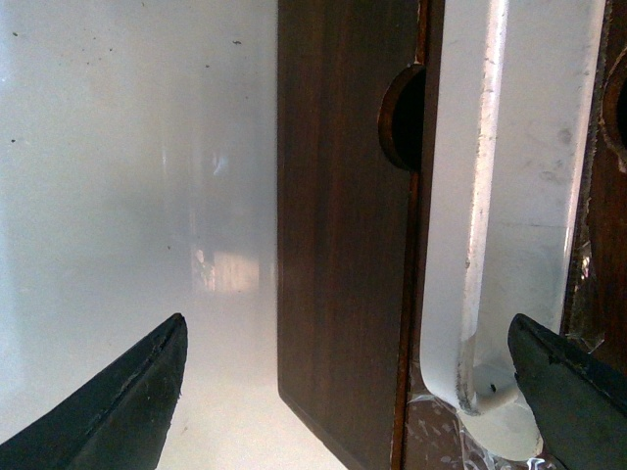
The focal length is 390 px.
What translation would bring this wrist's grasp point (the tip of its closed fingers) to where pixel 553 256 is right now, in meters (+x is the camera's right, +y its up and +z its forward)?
(0.056, 0.018, 0.004)

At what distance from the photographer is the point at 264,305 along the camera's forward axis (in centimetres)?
25.8

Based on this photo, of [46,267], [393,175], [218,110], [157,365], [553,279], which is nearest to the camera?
[157,365]

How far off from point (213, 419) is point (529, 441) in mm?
195

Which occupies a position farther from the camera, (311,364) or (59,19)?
(311,364)

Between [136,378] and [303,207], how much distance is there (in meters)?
0.153

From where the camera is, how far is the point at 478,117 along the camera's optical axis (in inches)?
3.53

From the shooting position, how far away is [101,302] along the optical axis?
202 mm

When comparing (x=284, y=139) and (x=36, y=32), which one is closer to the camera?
(x=36, y=32)

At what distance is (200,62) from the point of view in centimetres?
21.1

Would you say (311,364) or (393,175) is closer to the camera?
(393,175)

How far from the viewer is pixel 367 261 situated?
17.1 cm

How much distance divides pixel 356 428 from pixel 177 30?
0.222m

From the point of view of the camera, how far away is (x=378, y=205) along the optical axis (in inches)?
6.37

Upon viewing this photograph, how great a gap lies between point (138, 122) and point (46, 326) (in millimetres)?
111

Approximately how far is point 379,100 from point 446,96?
65 millimetres

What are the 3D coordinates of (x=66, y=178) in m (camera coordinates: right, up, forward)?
(-0.119, 0.029, 0.185)

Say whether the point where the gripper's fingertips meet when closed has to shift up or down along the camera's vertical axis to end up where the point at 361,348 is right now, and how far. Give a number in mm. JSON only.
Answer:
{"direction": "down", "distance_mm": 28}

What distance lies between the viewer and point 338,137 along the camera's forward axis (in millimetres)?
184

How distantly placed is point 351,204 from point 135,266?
0.397 ft

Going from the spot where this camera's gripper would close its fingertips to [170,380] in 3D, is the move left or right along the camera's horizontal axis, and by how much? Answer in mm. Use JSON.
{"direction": "left", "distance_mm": 41}

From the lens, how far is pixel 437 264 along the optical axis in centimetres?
10.2

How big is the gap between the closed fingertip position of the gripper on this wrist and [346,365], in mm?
101

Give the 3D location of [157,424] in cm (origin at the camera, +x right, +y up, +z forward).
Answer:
(-3.4, -4.0, 8.5)

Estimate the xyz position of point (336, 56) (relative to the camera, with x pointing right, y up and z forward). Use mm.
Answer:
(11, 85, 181)

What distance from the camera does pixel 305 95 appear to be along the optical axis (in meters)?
0.208

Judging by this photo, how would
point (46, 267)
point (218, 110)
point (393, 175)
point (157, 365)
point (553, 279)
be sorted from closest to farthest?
point (157, 365) → point (553, 279) → point (393, 175) → point (46, 267) → point (218, 110)
